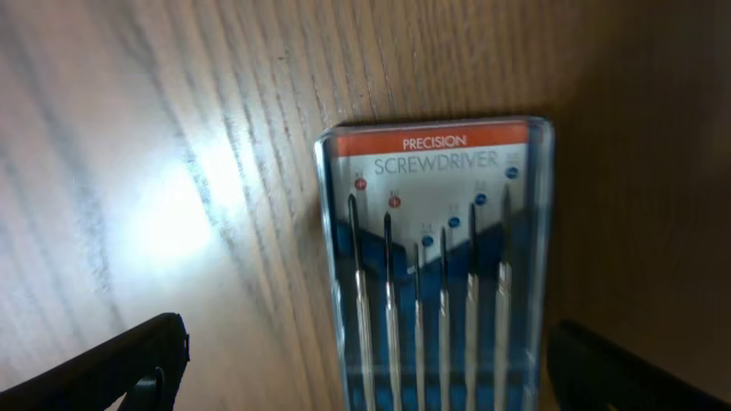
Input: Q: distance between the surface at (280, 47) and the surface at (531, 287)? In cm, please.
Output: 12.1
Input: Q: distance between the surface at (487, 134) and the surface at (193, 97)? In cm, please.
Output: 9.8
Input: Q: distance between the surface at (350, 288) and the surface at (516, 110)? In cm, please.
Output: 8.3
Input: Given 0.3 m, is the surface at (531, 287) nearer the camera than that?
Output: yes
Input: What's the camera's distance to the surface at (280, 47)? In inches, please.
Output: 4.6
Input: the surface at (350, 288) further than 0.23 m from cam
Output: no
